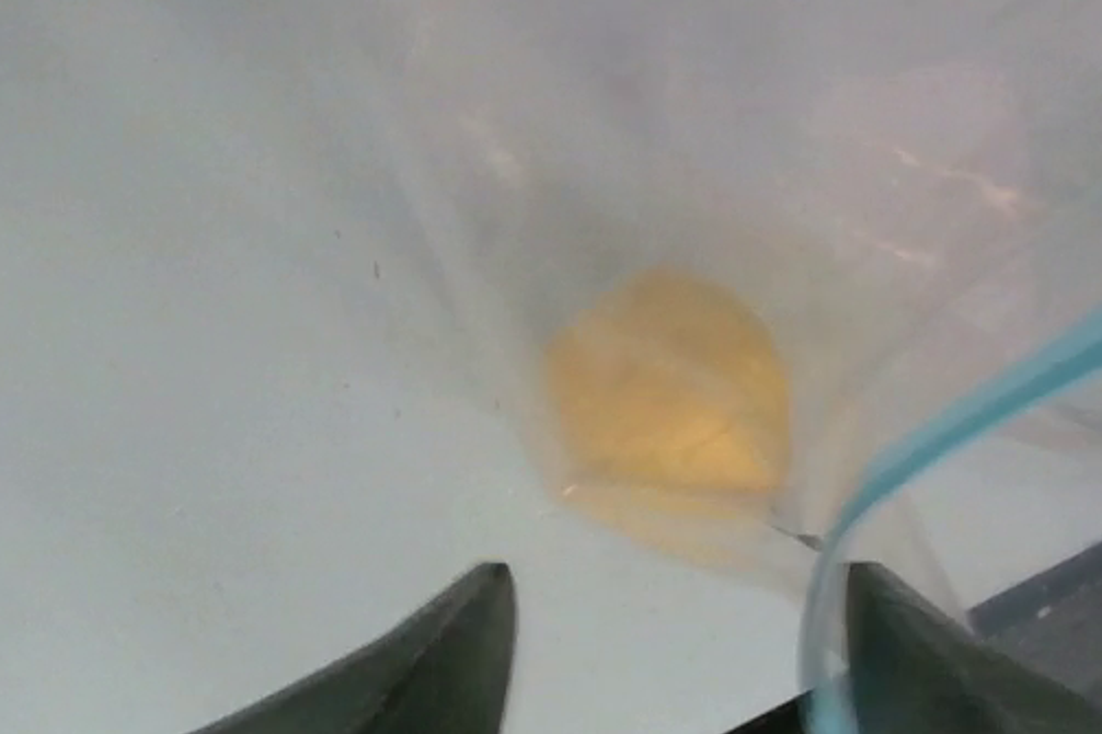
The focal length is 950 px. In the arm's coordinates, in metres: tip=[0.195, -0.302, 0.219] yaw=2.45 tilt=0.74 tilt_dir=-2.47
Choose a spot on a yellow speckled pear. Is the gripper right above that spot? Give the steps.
Yellow speckled pear: at (667, 373)
Spot straight below the gripper: (582, 438)
Error right in the image ≈ 0.032 m
Error up in the image ≈ 0.024 m
Image right, in the arm's axes = (cos(yaw), sin(yaw)) = (cos(2.45), sin(2.45)) = (-0.770, 0.638)
Image up, in the arm's axes = (-sin(yaw), cos(yaw)) = (-0.638, -0.770)
Move = error right * image right + error up * image up = 0.032 * (-0.770, 0.638) + 0.024 * (-0.638, -0.770) = (-0.040, 0.002) m
Goal = tip + move = (0.195, -0.302) + (-0.040, 0.002) = (0.155, -0.300) m
Length of the move = sqrt((-0.040)^2 + 0.002^2) = 0.040 m
Lined up (within 0.02 m)? 0.040 >= 0.02, so no
